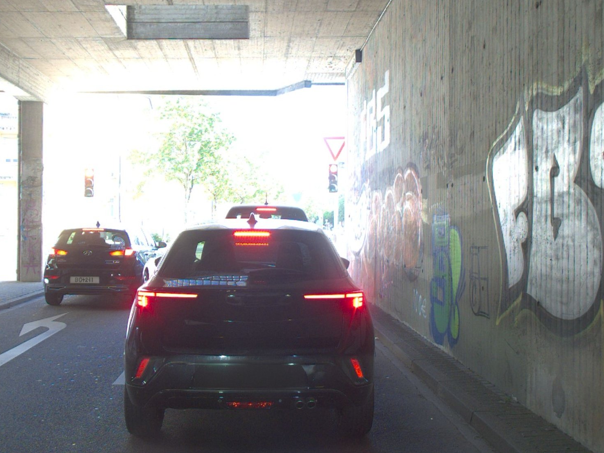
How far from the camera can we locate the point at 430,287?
334 inches

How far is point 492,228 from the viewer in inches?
246

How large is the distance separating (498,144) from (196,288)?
3.28 metres

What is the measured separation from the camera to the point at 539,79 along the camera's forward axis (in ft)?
17.2

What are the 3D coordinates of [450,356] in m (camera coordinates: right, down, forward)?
(1.63, 1.36, 7.29)

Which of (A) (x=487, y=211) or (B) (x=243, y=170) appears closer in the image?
(A) (x=487, y=211)

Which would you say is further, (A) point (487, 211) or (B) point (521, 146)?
(A) point (487, 211)

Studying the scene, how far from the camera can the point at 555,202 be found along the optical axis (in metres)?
4.99

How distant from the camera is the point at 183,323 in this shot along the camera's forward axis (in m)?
4.33

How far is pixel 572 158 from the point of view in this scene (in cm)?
474

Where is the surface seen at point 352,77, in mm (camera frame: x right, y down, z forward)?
(1140, -3221, 14952)

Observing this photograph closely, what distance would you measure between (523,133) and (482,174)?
1.02 metres

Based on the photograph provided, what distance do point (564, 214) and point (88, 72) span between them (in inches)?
497

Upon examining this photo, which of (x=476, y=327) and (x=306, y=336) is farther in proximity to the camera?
(x=476, y=327)

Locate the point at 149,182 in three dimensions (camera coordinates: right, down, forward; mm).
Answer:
(-13068, -3589, 56415)

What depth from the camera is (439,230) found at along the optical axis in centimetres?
803

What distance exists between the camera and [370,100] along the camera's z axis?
500 inches

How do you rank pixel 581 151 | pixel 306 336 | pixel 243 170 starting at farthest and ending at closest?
1. pixel 243 170
2. pixel 581 151
3. pixel 306 336

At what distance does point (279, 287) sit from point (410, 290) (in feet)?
17.7

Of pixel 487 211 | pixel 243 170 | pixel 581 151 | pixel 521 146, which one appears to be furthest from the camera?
pixel 243 170

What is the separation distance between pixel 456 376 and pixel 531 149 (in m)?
2.28

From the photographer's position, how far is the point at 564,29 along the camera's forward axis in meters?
4.85

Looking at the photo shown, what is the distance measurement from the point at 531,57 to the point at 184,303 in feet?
11.0
